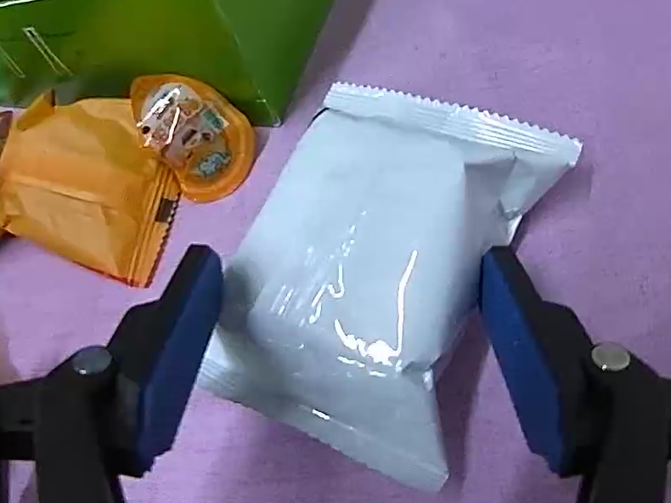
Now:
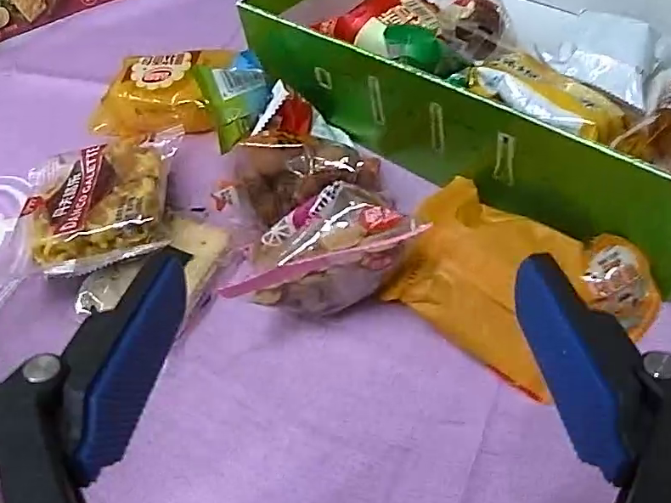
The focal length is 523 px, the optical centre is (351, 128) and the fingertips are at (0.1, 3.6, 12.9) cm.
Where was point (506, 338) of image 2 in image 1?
[82, 228]
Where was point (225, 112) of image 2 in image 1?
out of view
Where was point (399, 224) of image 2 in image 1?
out of view
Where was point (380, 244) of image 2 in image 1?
out of view
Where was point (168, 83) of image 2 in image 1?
out of view
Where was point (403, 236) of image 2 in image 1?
out of view
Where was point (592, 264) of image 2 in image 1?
[144, 115]
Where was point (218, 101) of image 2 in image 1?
out of view
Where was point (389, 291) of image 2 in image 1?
out of view
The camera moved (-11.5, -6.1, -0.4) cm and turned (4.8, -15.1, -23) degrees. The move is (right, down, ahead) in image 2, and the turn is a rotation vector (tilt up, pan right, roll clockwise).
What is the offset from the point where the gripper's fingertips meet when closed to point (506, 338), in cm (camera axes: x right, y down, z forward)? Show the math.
Match in image 1: (82, 228)
Lens distortion: too large to triangulate
Depth by eye ≈ 17.4 cm
Right of the camera ≈ 5.7 cm
Down from the camera ≈ 7.7 cm
From the fingertips = (right, down, depth) − fingertips = (5.7, 7.7, 17.4) − (0.1, 3.6, 12.9) = (5.6, 4.1, 4.5) cm
Between the fingers? no
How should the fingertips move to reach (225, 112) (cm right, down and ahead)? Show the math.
Match in image 1: out of view, so can't triangulate
Depth by eye ≈ 26.6 cm
Right of the camera = (x − centre x) × depth ÷ focal length = (225 − 351) × 26.6 ÷ 523 = -6.4 cm
Down from the camera = (y − centre y) × depth ÷ focal length = (112 − 128) × 26.6 ÷ 523 = -0.8 cm
From the fingertips = (right, down, depth) − fingertips = (-6.4, -0.8, 26.6) − (0.1, 3.6, 12.9) = (-6.5, -4.4, 13.7) cm
Between the fingers? no
